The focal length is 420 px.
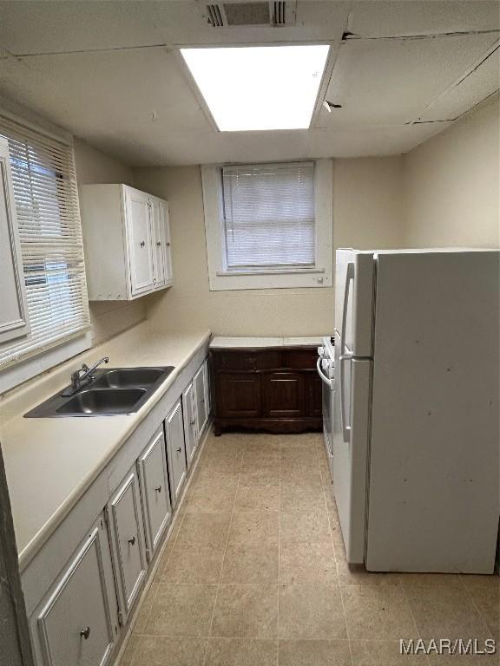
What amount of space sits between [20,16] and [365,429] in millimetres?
2124

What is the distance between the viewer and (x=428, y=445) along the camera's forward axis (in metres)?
2.07

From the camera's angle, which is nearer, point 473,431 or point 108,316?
point 473,431

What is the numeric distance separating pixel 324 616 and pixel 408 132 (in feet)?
9.81

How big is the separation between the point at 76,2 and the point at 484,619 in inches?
114

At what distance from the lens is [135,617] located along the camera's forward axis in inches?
77.4

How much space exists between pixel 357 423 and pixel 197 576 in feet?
3.84

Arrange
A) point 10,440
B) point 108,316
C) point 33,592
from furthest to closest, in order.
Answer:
1. point 108,316
2. point 10,440
3. point 33,592

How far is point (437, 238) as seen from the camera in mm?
3125

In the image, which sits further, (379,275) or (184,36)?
(379,275)

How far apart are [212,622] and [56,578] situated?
955mm

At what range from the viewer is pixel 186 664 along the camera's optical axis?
5.72ft

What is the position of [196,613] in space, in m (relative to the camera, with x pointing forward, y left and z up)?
(1.99, 0.25, -1.32)

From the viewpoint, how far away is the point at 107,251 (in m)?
2.88

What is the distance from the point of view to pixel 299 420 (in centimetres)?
378

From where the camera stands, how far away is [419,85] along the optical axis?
2.07 metres

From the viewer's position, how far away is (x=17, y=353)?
2053mm

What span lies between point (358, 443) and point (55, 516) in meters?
1.40

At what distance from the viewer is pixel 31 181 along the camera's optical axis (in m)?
2.28

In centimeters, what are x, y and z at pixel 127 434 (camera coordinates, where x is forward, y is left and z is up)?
(184, 54, -44)

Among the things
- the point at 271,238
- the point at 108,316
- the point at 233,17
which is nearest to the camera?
the point at 233,17

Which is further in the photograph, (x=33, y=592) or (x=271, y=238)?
(x=271, y=238)

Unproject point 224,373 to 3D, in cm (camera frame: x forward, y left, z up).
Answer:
(375, 23, -36)
